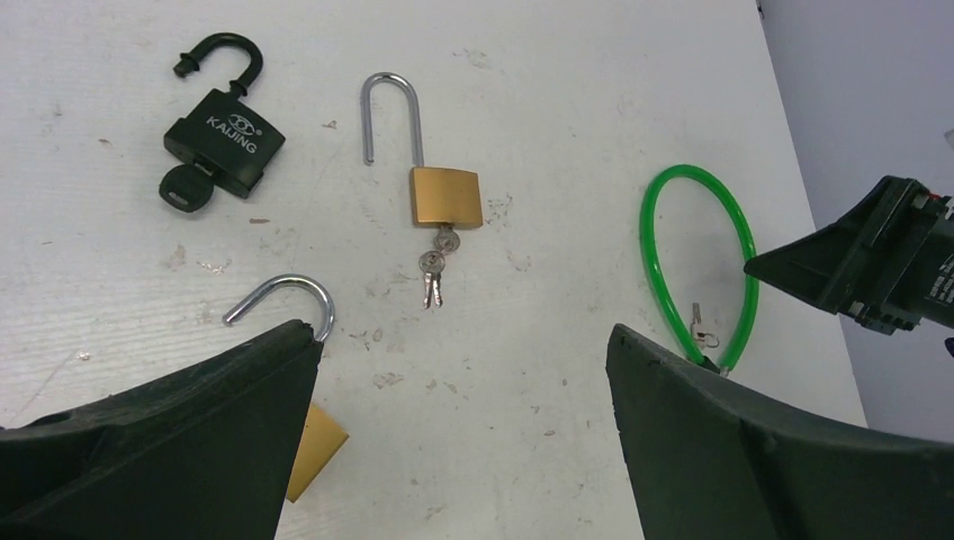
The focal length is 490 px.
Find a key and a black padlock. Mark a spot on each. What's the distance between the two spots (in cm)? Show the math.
Key: pixel (432, 259), depth ≈ 38.0 cm
Black padlock: pixel (223, 140), depth ≈ 30.0 cm
Gap in the image plane ≈ 14.2 cm
Depth gap = 38.0 − 30.0 = 8.0 cm
Distance = √(gap in the image plane² + depth gap²) = √(14.2² + 8.0²) = 16.3 cm
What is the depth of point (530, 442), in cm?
39.4
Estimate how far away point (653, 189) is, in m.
0.510
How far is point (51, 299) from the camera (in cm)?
26.8
